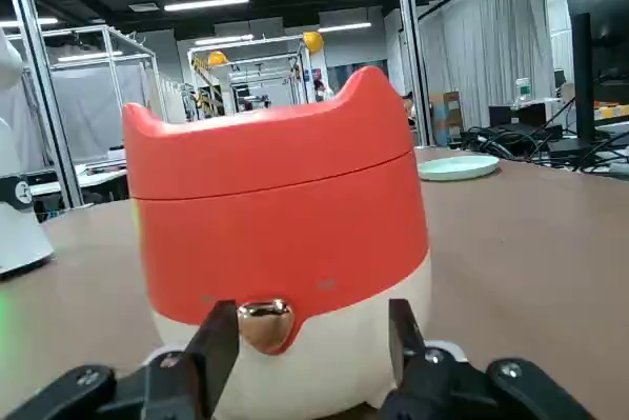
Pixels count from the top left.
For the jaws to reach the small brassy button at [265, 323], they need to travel 23 millimetres left, 16 millimetres down and 21 millimetres forward.
